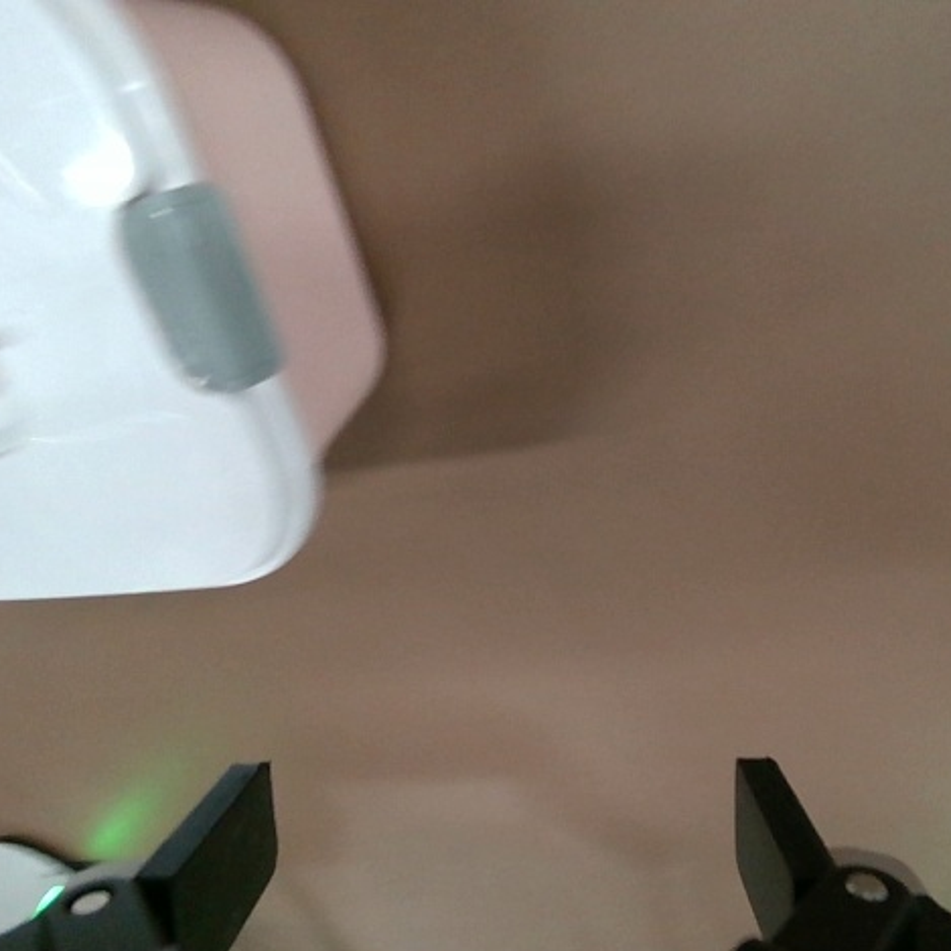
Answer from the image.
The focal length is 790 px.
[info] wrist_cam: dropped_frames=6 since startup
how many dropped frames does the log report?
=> 6 frames
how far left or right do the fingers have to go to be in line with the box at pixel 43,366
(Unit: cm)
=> 17.6 to the left
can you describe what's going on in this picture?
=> a container with a white lid, a grey clip and a pale pink body sits at the upper left on a plain brownish surface. two black gripper fingers poke in from the bottom corners, and there's a green glow near the left one. the gripper isn't holding anything between its fingers.
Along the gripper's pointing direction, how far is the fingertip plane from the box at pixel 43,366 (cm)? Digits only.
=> 13.5
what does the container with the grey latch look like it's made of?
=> smooth, shiny plastic
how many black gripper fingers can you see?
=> there are two of them.
